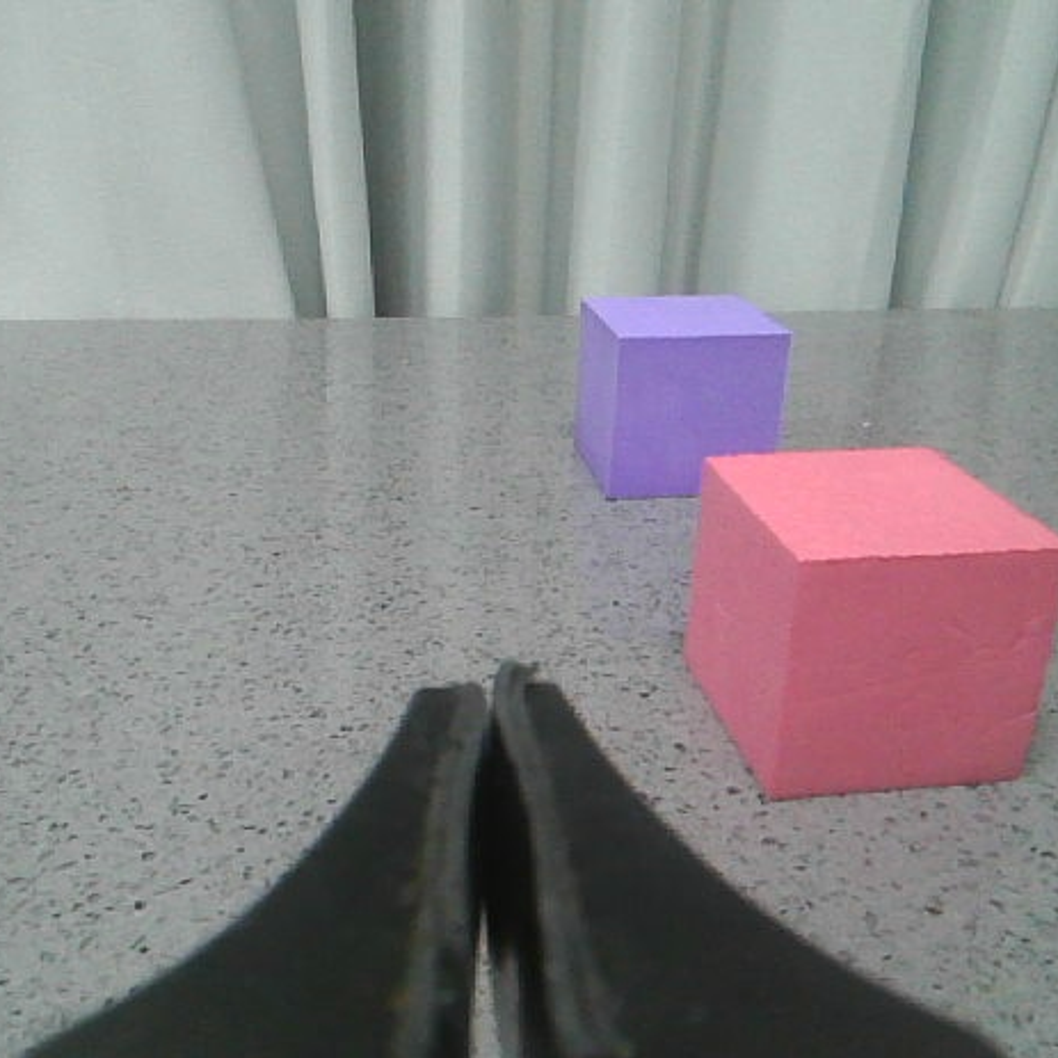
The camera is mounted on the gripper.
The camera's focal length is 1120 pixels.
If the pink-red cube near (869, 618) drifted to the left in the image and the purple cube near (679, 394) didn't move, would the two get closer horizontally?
Yes.
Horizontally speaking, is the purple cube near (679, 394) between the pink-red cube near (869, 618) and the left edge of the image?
Yes.
